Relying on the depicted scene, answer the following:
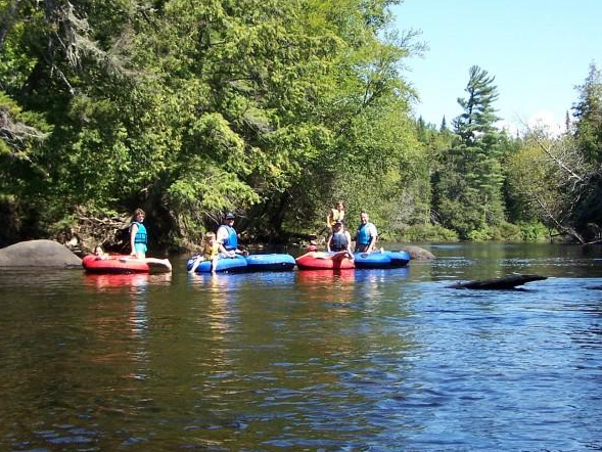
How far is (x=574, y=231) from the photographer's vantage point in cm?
5361

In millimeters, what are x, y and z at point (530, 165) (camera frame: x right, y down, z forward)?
(18214, -4823, 67696)

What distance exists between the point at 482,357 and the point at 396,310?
4.30 meters

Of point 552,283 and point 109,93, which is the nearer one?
point 552,283

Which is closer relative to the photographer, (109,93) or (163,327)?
(163,327)

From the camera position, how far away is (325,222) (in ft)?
134

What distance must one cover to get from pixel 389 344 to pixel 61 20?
702 inches

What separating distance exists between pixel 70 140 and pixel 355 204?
723 inches

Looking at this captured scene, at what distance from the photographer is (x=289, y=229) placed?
140ft

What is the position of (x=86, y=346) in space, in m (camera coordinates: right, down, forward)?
(-2.37, 1.32, 9.51)

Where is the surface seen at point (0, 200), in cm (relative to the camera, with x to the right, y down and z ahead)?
(-1027, -86, 2931)

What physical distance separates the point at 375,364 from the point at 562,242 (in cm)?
5362

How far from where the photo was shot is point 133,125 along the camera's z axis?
2565 centimetres

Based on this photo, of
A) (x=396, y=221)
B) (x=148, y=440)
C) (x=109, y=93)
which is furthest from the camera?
(x=396, y=221)

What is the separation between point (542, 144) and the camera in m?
57.4

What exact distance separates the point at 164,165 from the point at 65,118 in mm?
3702

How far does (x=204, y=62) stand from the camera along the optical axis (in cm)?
3036

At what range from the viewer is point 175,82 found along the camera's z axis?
28.1m

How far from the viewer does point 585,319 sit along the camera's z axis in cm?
1200

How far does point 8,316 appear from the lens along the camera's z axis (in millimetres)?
12117

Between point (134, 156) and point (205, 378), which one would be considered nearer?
point (205, 378)

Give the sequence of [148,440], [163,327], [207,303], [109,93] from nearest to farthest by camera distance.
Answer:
[148,440], [163,327], [207,303], [109,93]

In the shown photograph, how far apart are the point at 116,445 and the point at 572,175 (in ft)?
165
